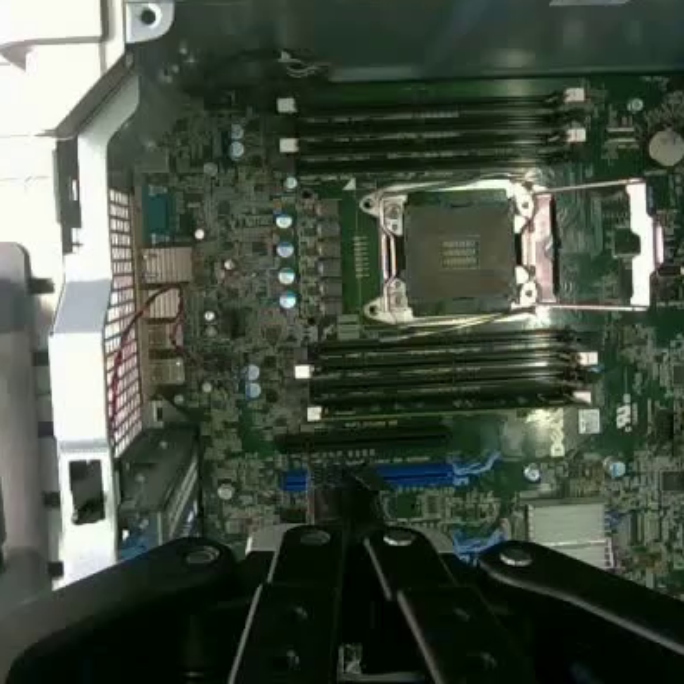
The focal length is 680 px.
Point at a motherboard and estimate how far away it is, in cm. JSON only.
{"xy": [443, 287], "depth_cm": 35.8}
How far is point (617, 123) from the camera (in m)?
0.361
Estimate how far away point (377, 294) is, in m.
0.359
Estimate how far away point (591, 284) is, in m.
0.362
